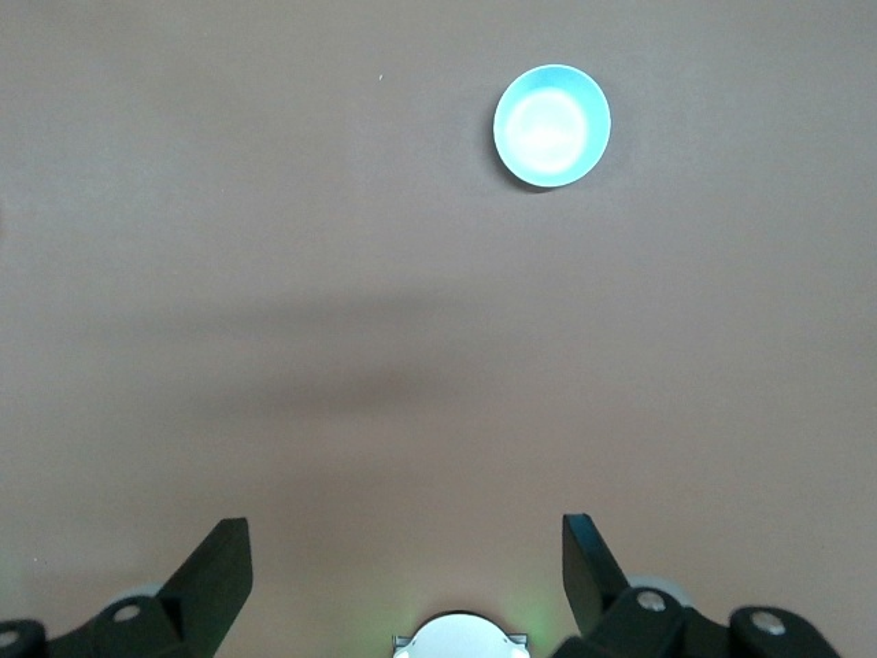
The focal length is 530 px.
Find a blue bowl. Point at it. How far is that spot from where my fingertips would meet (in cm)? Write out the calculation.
Where the fingertips would meet: at (407, 524), depth ~ 16.4 cm
Blue bowl: at (552, 122), depth ~ 57.8 cm
Forward = object depth - fingertip depth = 57.8 - 16.4 = 41.4 cm
Right of the fingertips ~ 13.2 cm
Down from the fingertips ~ -28.8 cm
Distance = sqrt(forward**2 + right**2 + down**2) = sqrt(41.4**2 + 13.2**2 + (-28.8)**2) = 52.1 cm
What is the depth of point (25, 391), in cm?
67.3
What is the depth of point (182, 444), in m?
0.68
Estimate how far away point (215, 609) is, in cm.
12.6
